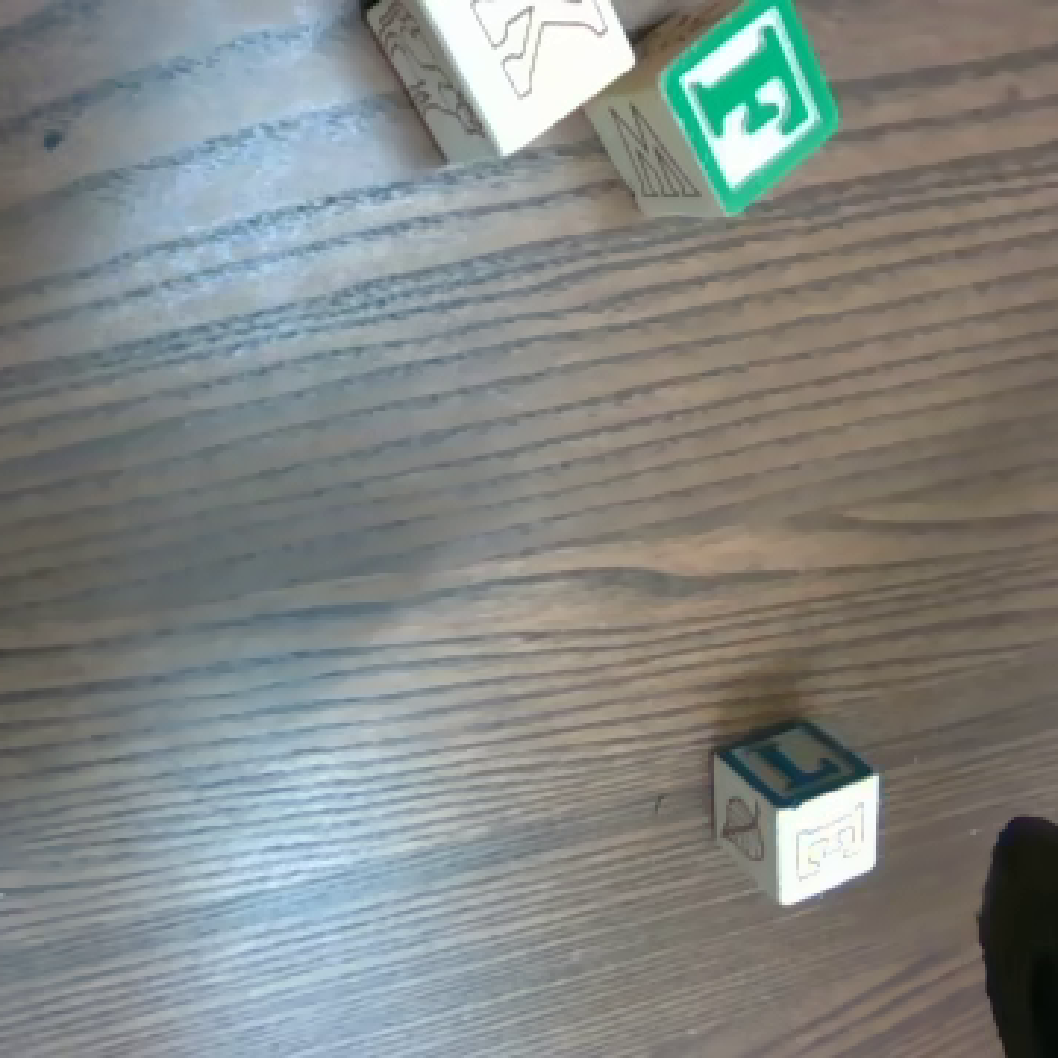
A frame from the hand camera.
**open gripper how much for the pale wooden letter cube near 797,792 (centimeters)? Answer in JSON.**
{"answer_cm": 4.5}

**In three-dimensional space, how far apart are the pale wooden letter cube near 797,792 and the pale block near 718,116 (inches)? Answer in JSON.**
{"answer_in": 6.2}

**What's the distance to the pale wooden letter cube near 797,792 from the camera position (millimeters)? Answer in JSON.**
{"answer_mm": 235}

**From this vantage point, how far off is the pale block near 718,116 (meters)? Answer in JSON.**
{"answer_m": 0.168}

